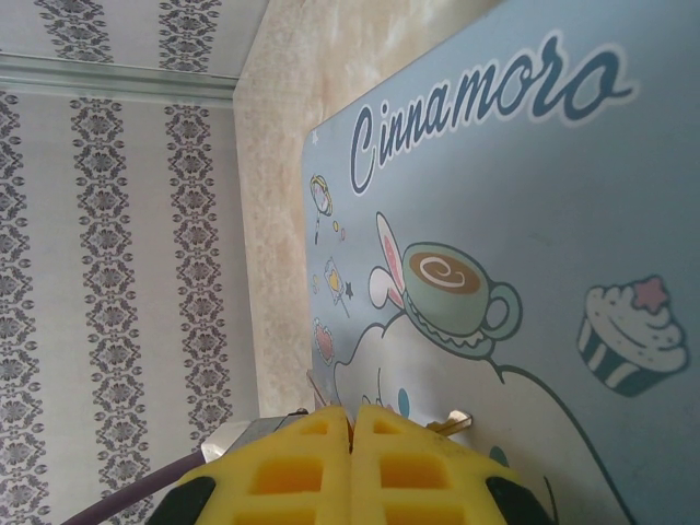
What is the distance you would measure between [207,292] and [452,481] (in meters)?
0.70

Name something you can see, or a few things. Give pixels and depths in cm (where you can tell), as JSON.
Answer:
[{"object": "counter", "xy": [317, 88], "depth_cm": 35.0}, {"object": "tin", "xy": [526, 198]}]

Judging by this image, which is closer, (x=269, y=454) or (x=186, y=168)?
(x=269, y=454)

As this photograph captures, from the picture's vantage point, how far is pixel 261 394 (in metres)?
0.66

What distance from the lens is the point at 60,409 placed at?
62.4 centimetres

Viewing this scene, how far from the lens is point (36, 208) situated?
0.62m

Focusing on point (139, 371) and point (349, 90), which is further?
point (139, 371)

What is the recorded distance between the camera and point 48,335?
24.45 inches

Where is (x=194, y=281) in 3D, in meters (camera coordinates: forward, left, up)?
(0.707, 0.257, -0.024)

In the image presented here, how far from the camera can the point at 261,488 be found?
0.229 feet

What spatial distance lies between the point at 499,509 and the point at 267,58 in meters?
0.51

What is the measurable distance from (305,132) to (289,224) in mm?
106

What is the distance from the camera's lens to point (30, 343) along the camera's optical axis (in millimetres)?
611

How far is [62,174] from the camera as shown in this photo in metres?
0.64

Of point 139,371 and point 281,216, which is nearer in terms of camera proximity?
point 281,216

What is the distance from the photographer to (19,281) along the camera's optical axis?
60.9cm

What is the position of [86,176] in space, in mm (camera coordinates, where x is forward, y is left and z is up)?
(649, 401, 138)

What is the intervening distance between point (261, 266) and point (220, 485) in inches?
20.96
